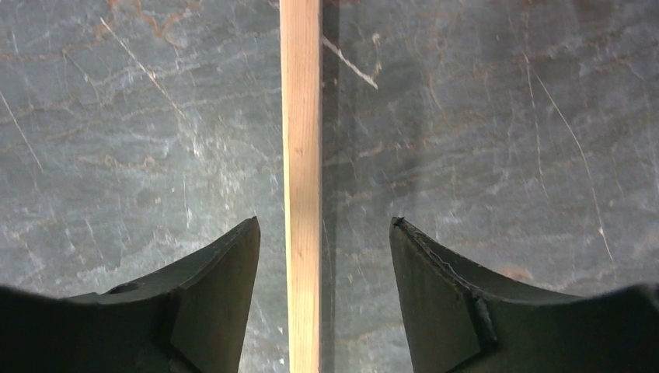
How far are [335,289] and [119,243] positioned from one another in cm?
13.3

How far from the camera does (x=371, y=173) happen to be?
7.23 inches

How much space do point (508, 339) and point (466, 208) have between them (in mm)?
142

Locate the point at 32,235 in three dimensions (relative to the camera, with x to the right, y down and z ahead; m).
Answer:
(-0.180, 0.029, 0.203)

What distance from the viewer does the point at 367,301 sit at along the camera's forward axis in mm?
204

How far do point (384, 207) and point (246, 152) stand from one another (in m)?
0.08

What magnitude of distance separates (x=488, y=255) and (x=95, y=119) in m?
0.23

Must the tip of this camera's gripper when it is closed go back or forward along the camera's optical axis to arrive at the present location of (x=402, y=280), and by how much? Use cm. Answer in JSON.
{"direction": "back", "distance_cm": 2.4}

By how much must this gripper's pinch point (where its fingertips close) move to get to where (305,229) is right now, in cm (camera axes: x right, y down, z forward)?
(-1.0, 0.6, 3.0)

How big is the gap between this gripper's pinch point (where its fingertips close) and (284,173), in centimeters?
4.9

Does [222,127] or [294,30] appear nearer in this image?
[294,30]

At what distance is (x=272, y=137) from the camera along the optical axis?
7.12 inches

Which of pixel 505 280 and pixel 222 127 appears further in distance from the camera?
pixel 222 127

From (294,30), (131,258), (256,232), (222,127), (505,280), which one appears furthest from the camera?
(131,258)

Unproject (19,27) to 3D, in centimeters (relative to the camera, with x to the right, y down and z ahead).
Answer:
(-15.9, -8.2, 17.2)

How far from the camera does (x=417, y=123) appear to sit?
17.6 centimetres

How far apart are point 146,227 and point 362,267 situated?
0.427 ft

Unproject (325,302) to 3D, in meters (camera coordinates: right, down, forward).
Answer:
(-0.002, 0.070, 0.206)

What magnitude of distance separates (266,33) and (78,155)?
5.00 inches

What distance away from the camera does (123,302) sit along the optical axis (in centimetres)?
5.5

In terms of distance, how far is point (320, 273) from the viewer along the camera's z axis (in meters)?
0.19

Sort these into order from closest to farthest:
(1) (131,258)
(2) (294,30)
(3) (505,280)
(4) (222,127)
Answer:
(3) (505,280), (2) (294,30), (4) (222,127), (1) (131,258)

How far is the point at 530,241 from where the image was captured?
0.19m

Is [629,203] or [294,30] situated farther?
[629,203]

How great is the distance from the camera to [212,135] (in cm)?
18.2

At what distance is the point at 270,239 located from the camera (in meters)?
0.20

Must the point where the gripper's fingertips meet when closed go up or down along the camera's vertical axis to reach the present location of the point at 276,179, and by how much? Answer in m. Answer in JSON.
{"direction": "up", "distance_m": 0.021}
